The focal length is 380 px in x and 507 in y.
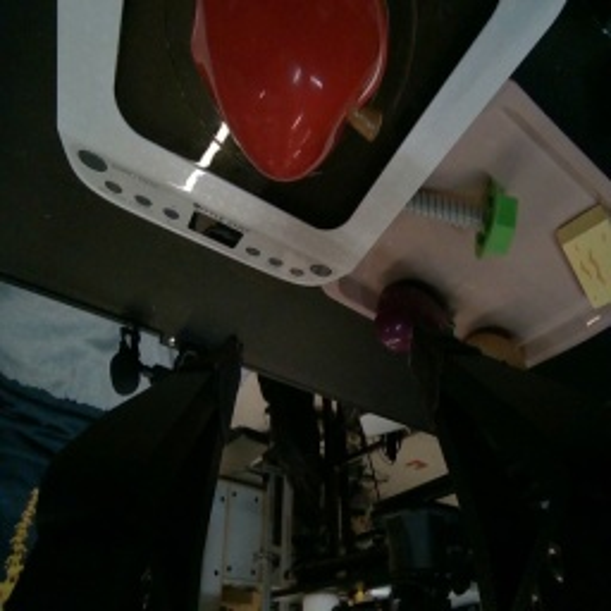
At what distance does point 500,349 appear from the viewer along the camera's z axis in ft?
0.853

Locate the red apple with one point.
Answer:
[292,87]

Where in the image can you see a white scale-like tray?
(426, 146)
